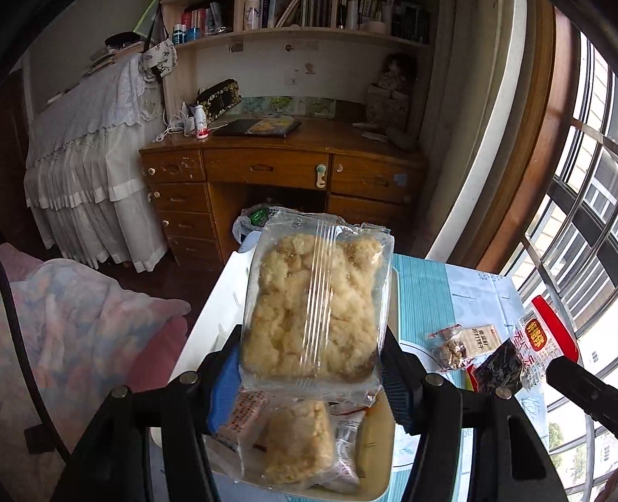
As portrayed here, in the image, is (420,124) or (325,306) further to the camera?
(420,124)

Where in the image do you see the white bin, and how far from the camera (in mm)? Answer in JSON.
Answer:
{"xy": [213, 317], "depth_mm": 307}

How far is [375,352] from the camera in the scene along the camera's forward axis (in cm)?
9.2

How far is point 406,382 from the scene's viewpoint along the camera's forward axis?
73mm

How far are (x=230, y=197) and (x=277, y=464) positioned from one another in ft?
3.851

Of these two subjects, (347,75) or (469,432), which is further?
(347,75)

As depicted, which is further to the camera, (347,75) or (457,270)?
(347,75)

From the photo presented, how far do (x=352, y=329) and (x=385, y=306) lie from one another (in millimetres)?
18

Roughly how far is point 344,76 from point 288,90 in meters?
0.295

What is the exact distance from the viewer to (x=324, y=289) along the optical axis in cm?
10.0

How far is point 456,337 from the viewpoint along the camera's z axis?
0.326 metres

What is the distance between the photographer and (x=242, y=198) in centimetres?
131.2

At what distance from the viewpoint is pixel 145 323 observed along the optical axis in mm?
468

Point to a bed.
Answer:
(67,337)

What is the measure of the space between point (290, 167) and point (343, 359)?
0.837 metres

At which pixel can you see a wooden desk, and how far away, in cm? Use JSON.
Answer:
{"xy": [278, 171], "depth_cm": 86.7}

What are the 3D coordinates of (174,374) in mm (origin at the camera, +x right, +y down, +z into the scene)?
(-146, 132, 217)

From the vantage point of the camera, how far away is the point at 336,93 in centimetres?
108.4

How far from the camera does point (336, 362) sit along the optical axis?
0.296 ft

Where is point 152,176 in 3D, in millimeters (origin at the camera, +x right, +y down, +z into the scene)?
(-704, -347, 935)
